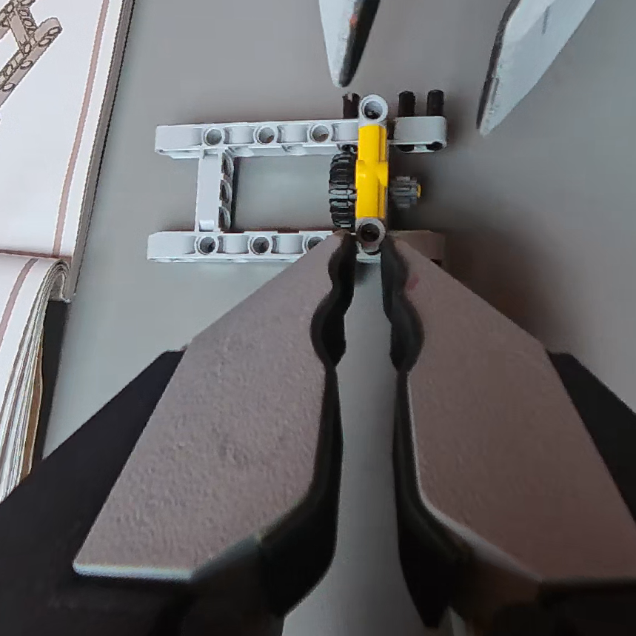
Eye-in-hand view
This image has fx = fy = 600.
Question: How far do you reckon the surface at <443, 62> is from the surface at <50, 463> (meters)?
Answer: I'd say 0.16 meters.

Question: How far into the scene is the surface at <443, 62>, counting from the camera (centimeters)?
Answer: Its depth is about 18 centimeters.

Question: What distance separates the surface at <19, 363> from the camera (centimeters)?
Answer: It's roughly 17 centimeters from the lens.

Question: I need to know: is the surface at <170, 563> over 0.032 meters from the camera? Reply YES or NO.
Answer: YES.

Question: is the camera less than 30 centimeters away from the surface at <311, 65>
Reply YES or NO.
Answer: YES.

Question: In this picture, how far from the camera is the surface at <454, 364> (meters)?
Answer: Maybe 0.09 meters.

